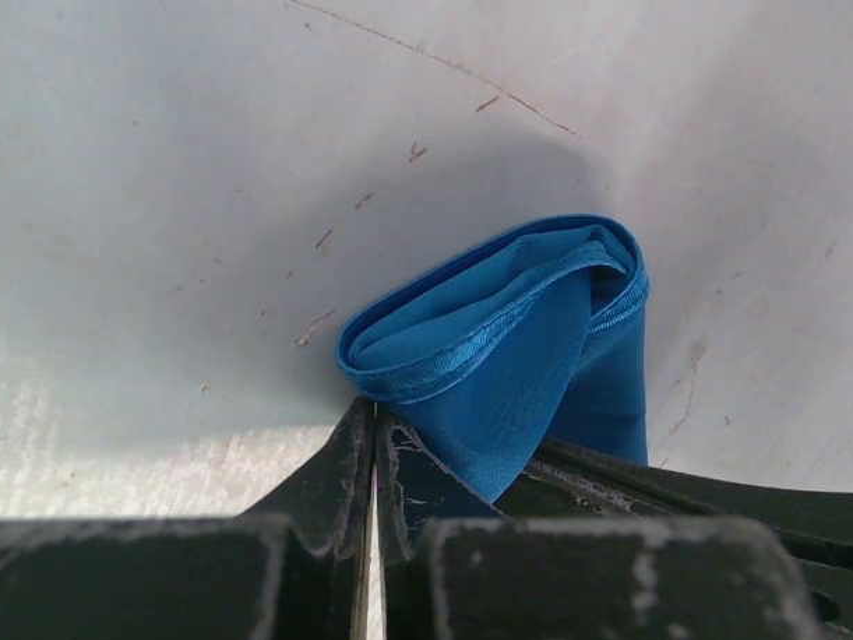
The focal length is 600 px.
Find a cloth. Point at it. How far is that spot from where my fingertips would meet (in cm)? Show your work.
Where the fingertips would meet: pixel (375, 409), depth ≈ 14.9 cm
Cloth: pixel (494, 350), depth ≈ 13.1 cm
Ahead = object depth - fingertip depth = 13.1 - 14.9 = -1.8 cm
Right of the fingertips ≈ 2.6 cm
Down from the fingertips ≈ -1.5 cm
Total distance = √(ahead² + right² + down²) = √((-1.8)² + 2.6² + (-1.5)²) = 3.5 cm
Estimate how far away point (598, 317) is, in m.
0.14
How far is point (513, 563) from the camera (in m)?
0.03
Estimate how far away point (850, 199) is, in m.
0.22
